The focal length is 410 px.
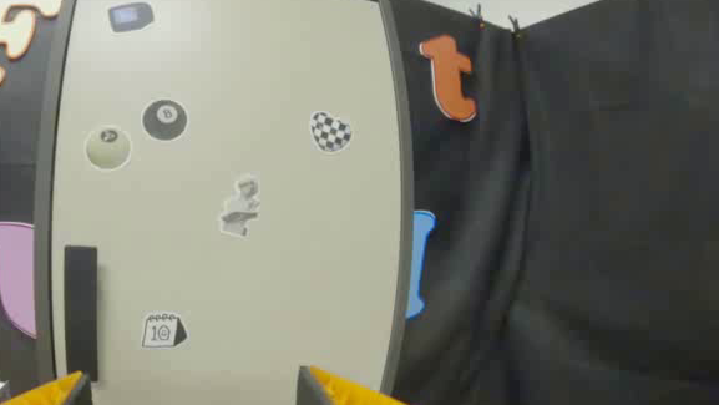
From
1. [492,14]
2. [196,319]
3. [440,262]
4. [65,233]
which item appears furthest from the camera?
[492,14]

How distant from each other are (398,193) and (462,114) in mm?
772

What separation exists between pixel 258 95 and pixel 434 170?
741mm

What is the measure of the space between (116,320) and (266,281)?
0.449ft

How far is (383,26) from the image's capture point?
1.461 feet

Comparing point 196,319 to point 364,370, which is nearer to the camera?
point 196,319

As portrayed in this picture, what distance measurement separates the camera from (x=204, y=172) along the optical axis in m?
0.323

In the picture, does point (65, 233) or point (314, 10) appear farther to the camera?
point (314, 10)

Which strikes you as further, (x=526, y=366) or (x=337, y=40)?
(x=526, y=366)

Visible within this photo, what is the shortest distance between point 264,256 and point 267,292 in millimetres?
37

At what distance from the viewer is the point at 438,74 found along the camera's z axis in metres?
1.066

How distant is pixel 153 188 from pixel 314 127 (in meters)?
0.161

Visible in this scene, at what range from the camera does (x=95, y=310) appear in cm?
26.3

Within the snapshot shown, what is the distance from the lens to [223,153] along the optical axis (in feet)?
1.090

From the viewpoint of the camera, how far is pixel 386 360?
15.85 inches

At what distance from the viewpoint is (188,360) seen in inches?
12.25

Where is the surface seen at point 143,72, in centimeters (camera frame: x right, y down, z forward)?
(-18.1, -13.7, 30.9)

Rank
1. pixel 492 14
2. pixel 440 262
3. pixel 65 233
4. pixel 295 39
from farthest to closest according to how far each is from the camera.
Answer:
pixel 492 14 → pixel 440 262 → pixel 295 39 → pixel 65 233

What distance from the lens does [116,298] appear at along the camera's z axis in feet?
0.930

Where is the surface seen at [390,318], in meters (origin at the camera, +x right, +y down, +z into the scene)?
(0.038, 0.132, 0.406)

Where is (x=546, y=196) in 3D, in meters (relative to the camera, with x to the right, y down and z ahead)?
(0.582, -0.026, 1.151)

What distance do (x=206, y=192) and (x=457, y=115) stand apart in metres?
0.903

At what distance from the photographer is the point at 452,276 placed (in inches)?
41.79
